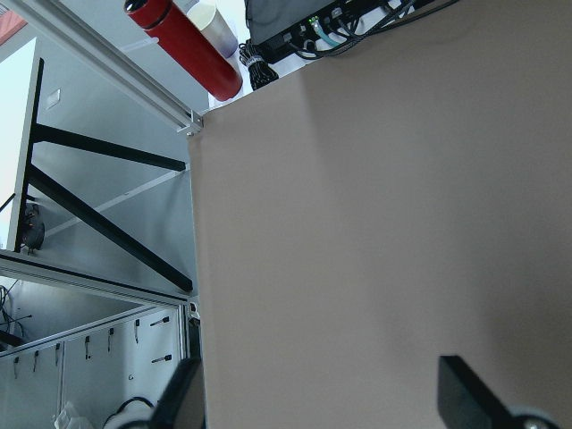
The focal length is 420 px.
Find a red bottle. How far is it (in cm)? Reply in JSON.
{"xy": [164, 21], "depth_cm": 59.6}
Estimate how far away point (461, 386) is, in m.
0.12
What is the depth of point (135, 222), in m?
1.98
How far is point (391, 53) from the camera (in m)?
0.56
